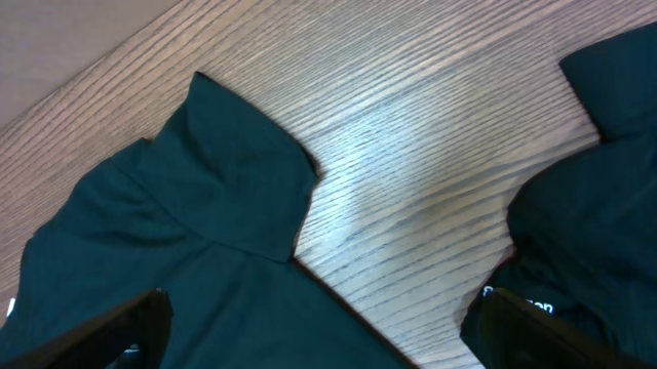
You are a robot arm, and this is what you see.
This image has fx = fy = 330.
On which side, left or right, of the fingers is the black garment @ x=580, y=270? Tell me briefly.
Right!
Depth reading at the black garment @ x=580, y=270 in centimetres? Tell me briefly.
23.0 cm or so.
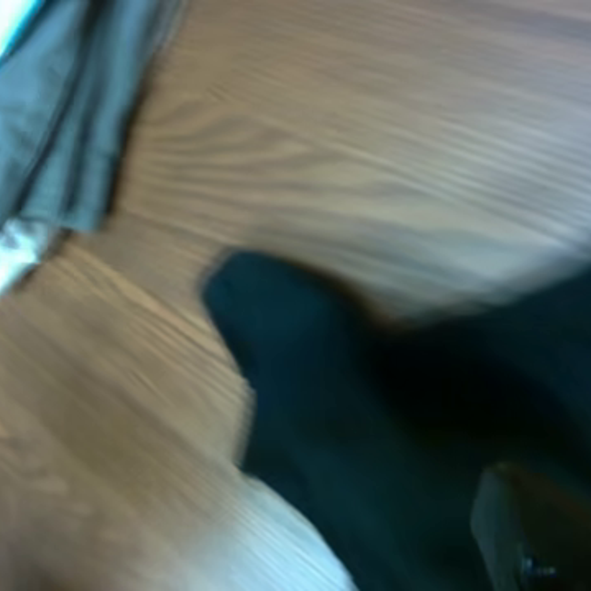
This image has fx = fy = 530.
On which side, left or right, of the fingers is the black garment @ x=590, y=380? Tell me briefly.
Right!
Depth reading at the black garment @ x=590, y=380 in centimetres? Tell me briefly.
22.9 cm or so.
